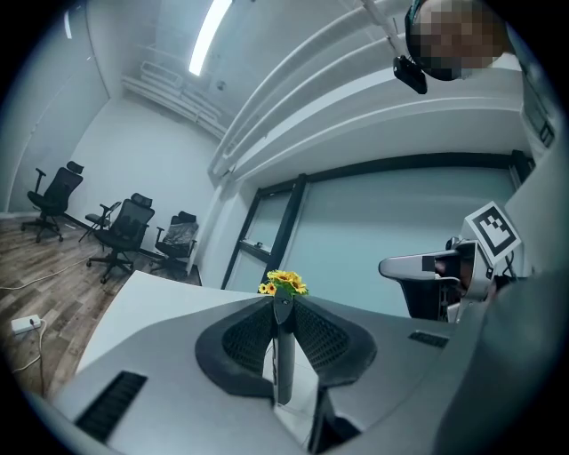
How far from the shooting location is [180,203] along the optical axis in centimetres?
214.8

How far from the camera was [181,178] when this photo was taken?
6.907 ft

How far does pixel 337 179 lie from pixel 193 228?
2.45 m

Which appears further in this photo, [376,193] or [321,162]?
[321,162]

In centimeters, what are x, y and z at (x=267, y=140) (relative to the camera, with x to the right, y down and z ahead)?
(-18.1, -99.2, 136.2)

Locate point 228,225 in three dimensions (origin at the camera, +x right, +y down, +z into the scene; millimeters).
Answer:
(-752, -39, 1789)

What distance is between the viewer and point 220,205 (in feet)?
8.15

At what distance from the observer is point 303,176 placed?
1266 millimetres

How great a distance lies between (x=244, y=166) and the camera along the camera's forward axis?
1879mm

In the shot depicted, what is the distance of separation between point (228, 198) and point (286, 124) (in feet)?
5.17

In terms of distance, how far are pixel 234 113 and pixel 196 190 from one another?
169.7 centimetres

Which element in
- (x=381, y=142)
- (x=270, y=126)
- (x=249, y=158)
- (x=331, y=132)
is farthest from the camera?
(x=249, y=158)

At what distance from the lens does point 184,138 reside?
6.537 ft

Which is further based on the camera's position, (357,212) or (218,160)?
(218,160)

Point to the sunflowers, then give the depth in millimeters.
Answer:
[283,283], 461 millimeters

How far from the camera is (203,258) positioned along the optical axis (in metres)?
2.23

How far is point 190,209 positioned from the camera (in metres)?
2.29

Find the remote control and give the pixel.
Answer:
(283, 355)

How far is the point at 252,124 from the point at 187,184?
1.61m
